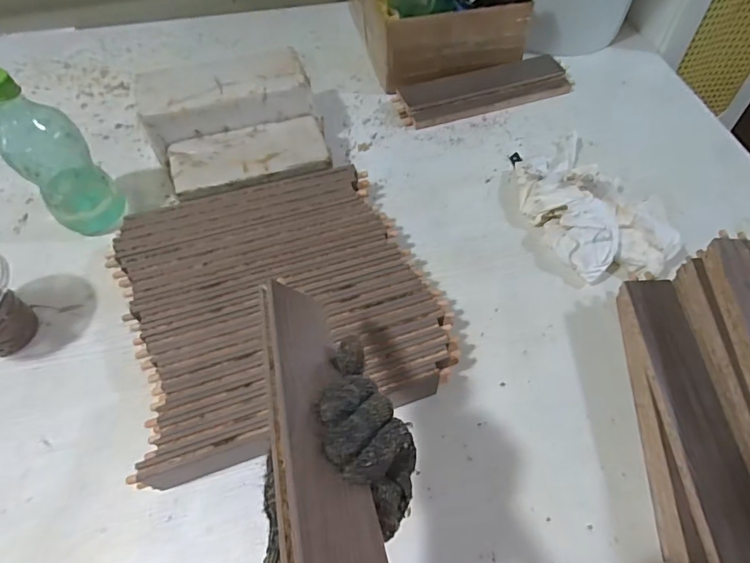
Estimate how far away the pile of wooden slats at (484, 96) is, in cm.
79.4
